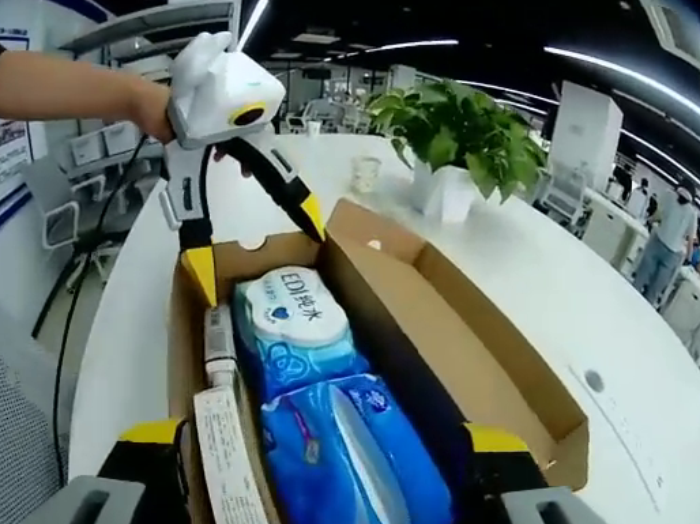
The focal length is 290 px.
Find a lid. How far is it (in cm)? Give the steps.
Pixel: (292, 308)
Endpoints: (252, 321), (331, 298)
Size in the image = sqrt((331 - 252)^2 + (321 - 298)^2) = 82 px
Real size: about 7.0 cm
Distance from the camera = focal length * real size / size in the image = 290 * 7.0 / 82 = 24.8 cm
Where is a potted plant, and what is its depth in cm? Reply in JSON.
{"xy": [474, 149], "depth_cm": 41.8}
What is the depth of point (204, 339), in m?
0.250
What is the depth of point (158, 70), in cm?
144.6
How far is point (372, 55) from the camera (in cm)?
474.7
